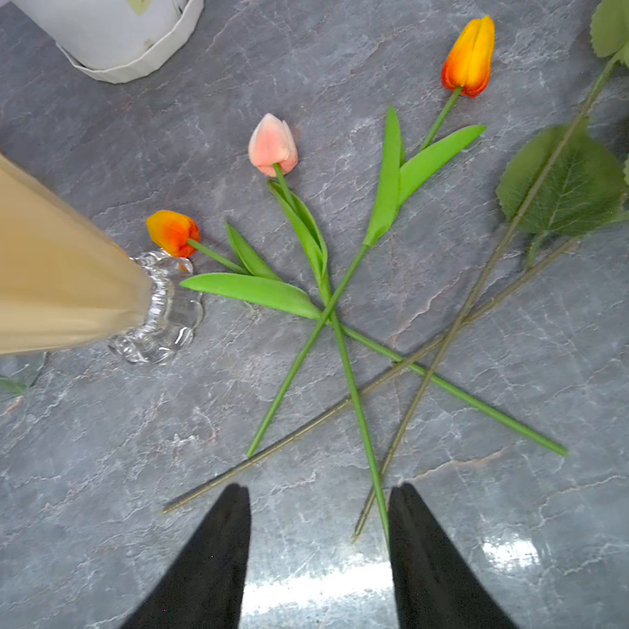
the pink tulip at (x=273, y=144) measured width	3.9 cm
lens-to-pink tulip at (x=273, y=144) distance	26.6 cm
